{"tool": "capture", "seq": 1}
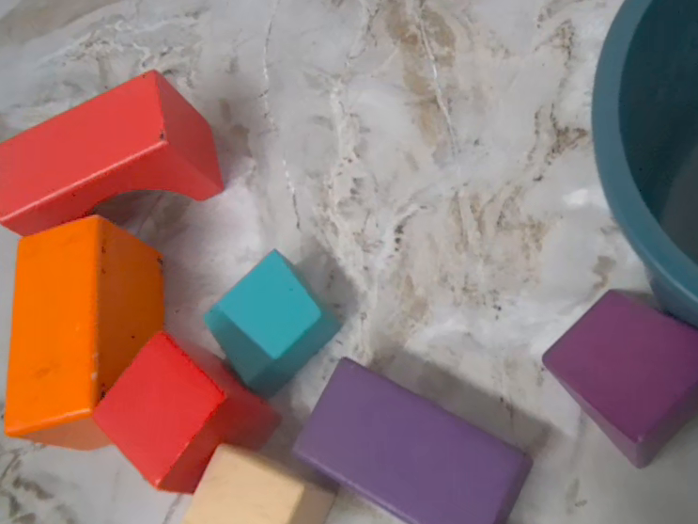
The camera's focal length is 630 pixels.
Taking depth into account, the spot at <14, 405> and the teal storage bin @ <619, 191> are 17.6 cm apart.
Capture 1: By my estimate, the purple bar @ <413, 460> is 16.6 cm from the camera.
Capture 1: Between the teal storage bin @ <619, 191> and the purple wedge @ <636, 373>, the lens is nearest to the teal storage bin.
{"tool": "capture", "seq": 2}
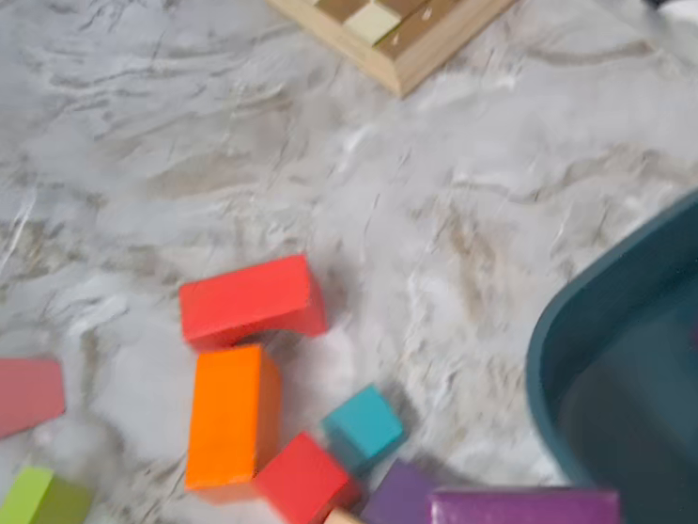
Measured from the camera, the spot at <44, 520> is 29.7 cm away.
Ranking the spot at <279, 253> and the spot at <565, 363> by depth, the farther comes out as the spot at <279, 253>.
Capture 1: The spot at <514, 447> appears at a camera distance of 15.7 cm.
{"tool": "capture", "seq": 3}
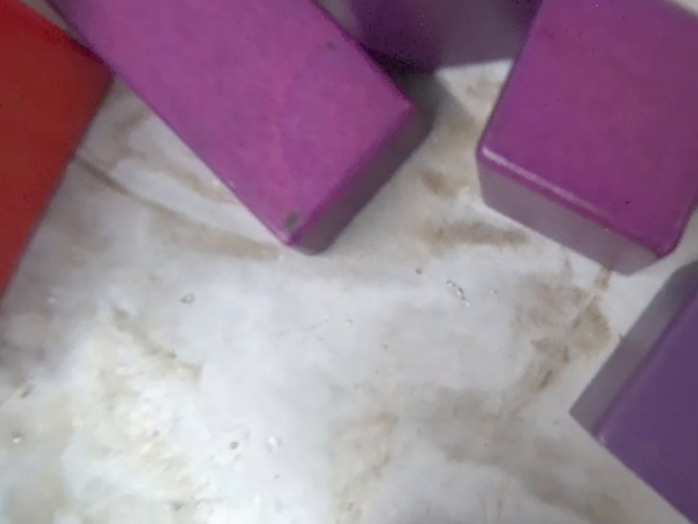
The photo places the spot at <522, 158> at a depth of 8.1 cm.
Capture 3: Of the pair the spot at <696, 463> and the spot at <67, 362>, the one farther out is the spot at <67, 362>.
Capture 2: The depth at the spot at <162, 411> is 33.6 cm.
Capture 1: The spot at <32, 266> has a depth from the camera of 22.4 cm.
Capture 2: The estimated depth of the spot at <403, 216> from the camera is 36.3 cm.
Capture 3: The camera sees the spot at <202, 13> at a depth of 10.9 cm.
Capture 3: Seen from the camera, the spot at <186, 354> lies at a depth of 12.0 cm.
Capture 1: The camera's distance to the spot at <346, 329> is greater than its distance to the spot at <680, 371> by 8.0 cm.
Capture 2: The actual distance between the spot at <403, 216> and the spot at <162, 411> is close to 15.3 cm.
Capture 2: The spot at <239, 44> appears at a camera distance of 46.0 cm.
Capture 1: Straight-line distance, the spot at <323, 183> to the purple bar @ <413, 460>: 10.0 cm.
